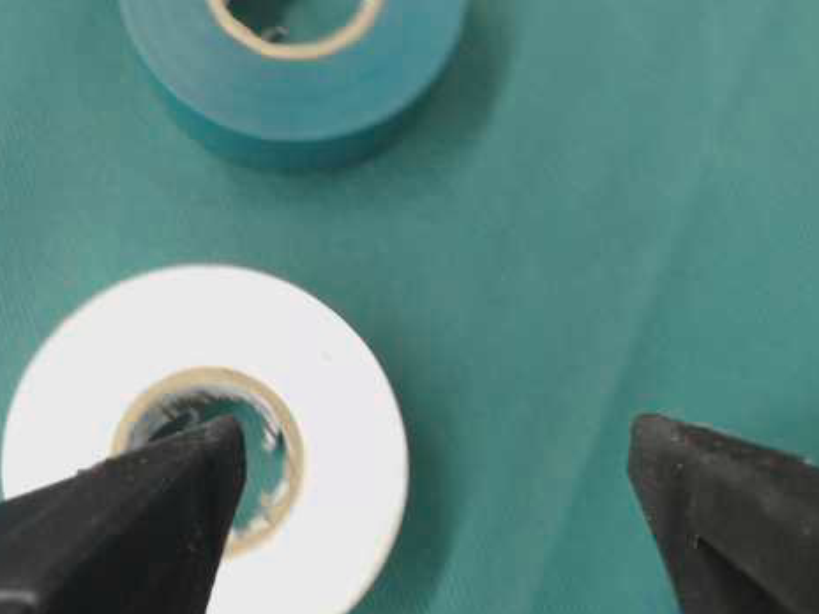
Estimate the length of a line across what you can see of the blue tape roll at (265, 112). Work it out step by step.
Physical span ≈ 5.9 cm
Edge pixels: (149, 69), (440, 69)
Span in pixels = 440 - 149 = 291 px
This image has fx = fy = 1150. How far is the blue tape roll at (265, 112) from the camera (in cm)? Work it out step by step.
Distance from the camera = focal length × physical span / span in pixels = 1150 × 5.9 / 291 = 23.3 cm
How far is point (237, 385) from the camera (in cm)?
22.2
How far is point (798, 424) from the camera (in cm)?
24.5
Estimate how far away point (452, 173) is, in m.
0.25
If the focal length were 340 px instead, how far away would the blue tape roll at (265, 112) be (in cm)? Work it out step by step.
Distance from the camera = focal length × physical span / span in pixels = 340 × 5.9 / 291 = 6.9 cm
